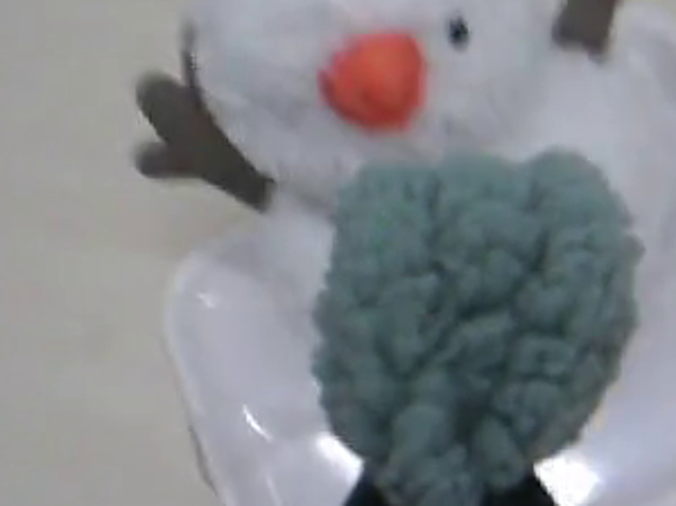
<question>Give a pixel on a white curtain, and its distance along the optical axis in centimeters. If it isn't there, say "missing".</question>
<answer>missing</answer>
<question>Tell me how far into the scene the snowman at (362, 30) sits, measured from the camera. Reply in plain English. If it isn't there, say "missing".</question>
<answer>Estimated at 32.8 cm.</answer>
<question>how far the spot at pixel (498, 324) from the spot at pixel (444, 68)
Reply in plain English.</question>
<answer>They're about 24.6 cm apart.</answer>
